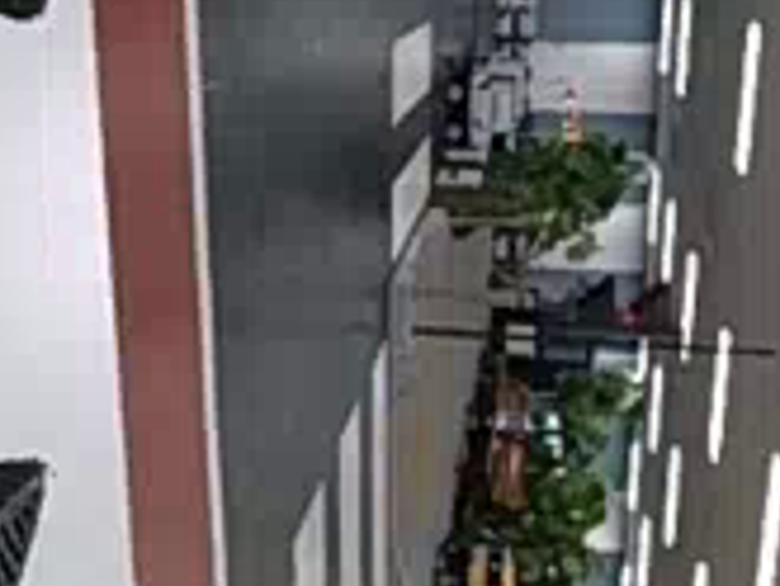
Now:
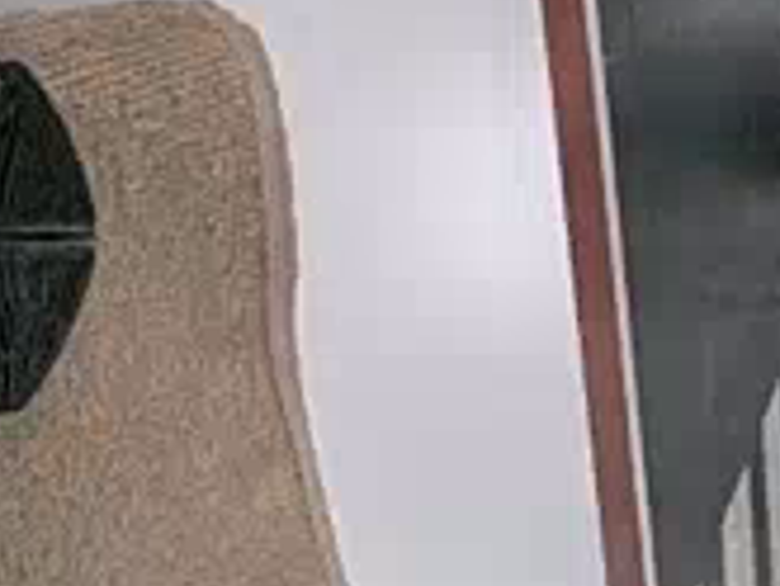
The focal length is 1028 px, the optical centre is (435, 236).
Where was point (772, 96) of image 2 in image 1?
[365, 136]
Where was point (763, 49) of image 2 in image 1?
[359, 92]
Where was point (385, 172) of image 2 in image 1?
out of view
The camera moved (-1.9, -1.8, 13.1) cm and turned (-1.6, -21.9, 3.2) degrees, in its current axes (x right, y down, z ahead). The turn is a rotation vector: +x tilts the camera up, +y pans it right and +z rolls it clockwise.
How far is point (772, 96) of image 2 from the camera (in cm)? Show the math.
In image 1: (365, 136)
Lens distortion: small
With the camera's turn undone = (365, 136) rotated by (1.6, 21.9, -3.2) degrees = (763, 94)
Disparity in x = 763 - 772 = -9 px, too small to triangulate
Depth ≈ 540.6 cm
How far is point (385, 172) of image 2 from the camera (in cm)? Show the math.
In image 1: out of view, so can't triangulate
Depth ≈ 34.5 cm
